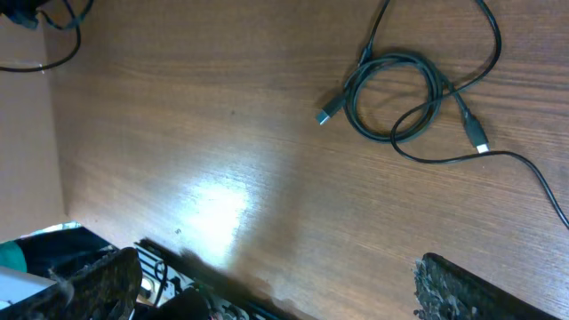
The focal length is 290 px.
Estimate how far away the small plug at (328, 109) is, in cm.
30.7
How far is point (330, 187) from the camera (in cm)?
34.4
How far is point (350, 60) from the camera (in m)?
0.306
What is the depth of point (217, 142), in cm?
43.0
